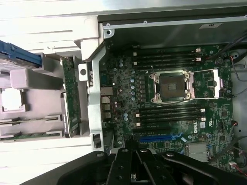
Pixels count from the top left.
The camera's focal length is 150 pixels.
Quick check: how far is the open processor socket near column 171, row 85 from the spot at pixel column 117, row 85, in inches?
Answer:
Close to 5.0 inches.
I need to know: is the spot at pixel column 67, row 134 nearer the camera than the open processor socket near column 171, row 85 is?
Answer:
yes
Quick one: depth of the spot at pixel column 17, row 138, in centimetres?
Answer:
The depth is 34.4 centimetres.
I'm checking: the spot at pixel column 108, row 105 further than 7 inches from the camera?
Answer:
yes
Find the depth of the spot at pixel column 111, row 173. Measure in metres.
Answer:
0.078 metres or so.
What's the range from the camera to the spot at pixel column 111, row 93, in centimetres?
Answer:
32.6 centimetres or so.
